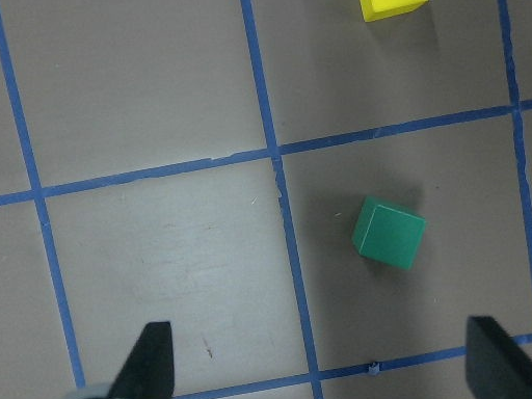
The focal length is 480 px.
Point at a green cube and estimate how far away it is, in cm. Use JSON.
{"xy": [390, 230], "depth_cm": 43.3}
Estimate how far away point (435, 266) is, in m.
0.488
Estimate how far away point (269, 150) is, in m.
0.476
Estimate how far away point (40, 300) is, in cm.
49.0
